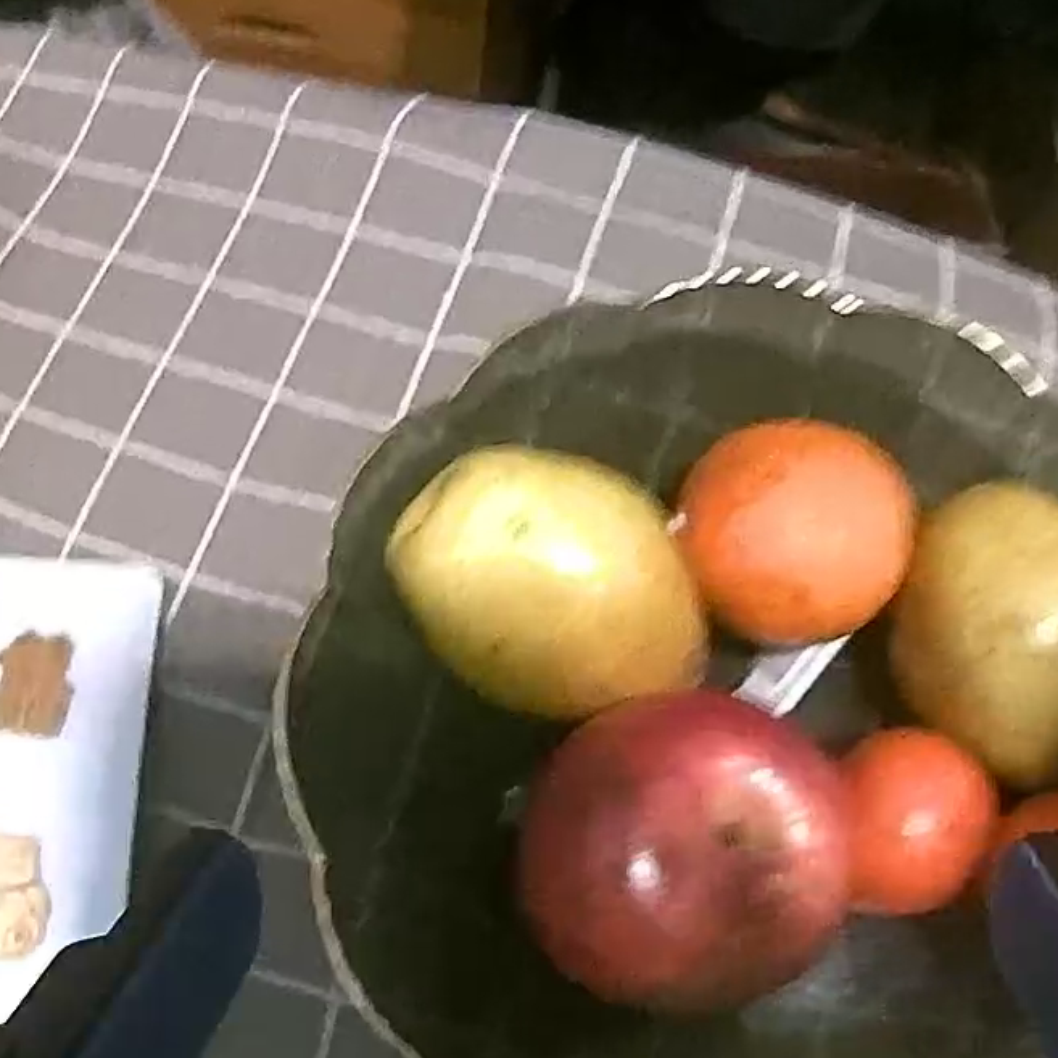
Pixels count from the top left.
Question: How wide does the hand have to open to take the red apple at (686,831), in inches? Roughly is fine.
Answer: 3

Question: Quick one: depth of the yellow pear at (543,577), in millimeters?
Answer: 211

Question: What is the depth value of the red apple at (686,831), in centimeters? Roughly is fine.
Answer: 18

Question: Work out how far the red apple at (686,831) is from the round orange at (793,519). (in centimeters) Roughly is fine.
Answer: 8

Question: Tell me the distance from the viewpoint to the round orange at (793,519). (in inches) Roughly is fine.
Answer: 9

